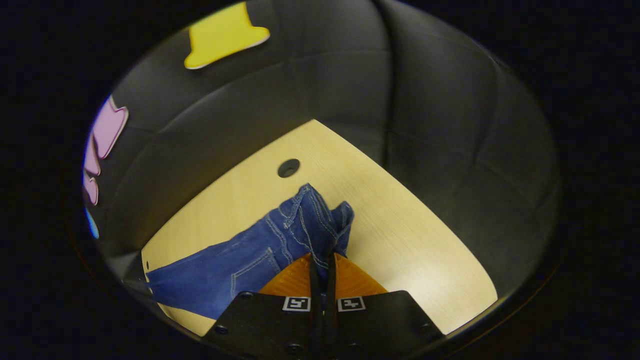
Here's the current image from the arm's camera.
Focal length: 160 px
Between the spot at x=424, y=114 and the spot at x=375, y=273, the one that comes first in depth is the spot at x=375, y=273.
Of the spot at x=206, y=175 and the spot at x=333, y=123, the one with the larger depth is the spot at x=333, y=123.
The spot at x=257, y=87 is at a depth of 9.9 inches.
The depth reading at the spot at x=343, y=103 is 14.8 inches.
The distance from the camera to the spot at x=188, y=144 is 9.8 inches.
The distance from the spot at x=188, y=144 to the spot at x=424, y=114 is 22.5 inches.
